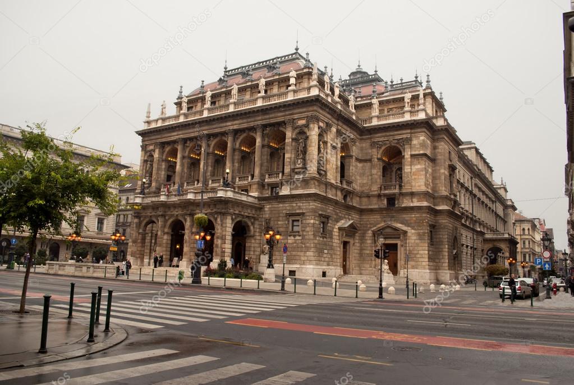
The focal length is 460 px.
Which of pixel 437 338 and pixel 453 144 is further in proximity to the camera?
pixel 453 144

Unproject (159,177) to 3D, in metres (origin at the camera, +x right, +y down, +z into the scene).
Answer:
(-15.31, -1.82, 54.81)

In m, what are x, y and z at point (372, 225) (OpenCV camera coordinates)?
(9.42, 3.63, 50.03)

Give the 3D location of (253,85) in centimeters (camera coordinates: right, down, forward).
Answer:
(-395, -1278, 5434)

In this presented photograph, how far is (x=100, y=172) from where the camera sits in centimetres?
1566

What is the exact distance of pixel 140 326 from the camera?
41.4 feet

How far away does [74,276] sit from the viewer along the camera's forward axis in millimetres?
39688

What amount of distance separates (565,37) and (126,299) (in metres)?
36.2

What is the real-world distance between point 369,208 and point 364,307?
2991cm

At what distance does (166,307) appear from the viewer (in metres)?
17.1

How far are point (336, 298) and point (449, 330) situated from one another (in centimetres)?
1292

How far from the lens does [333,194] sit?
45906 millimetres

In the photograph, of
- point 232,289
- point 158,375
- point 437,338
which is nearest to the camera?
point 158,375

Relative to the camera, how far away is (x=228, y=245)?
41875mm

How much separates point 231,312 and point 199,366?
26.5 ft

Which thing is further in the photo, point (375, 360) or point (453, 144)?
point (453, 144)

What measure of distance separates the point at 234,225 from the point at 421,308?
1145 inches

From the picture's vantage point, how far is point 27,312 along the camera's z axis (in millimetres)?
13469

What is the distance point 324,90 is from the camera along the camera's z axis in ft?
157

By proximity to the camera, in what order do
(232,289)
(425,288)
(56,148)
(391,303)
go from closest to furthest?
(56,148) → (391,303) → (232,289) → (425,288)

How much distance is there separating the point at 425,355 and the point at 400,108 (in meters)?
48.7

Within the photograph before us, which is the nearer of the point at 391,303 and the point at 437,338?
the point at 437,338

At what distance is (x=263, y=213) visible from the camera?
46250 millimetres
